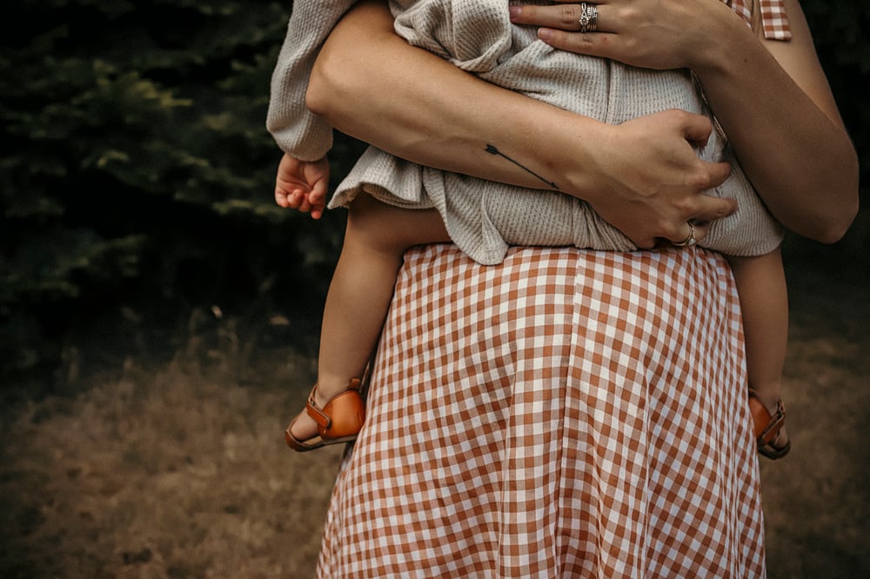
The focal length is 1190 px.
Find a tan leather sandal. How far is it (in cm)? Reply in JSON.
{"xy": [331, 419], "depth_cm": 103.7}
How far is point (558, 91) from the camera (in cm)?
85.7
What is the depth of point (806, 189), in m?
0.896
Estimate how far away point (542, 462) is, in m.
0.863
